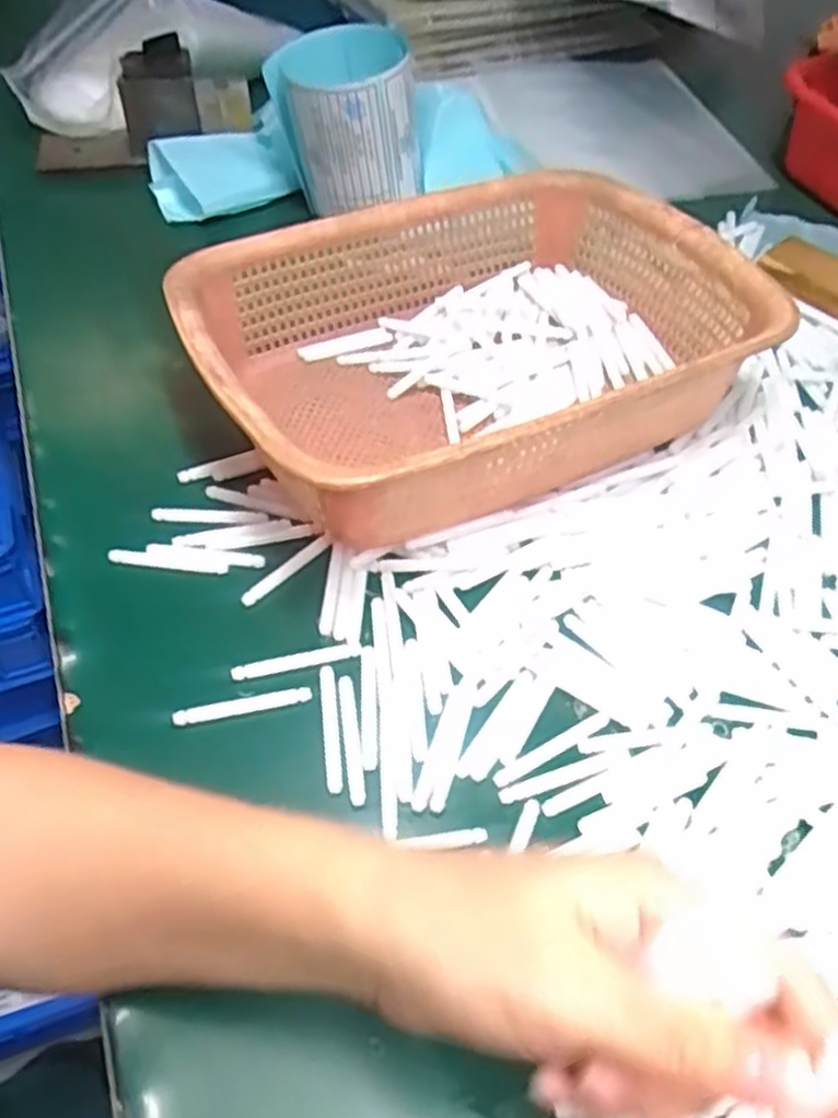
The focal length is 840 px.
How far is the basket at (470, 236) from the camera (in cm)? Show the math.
Edge pixels: (233, 421), (735, 251)
True size ≈ 29.1 cm
Size in pixels = sqrt((735 - 233)^2 + (421 - 251)^2) = 530 px
Depth = focal length * true size / size in pixels = 840 * 29.1 / 530 = 46.1 cm
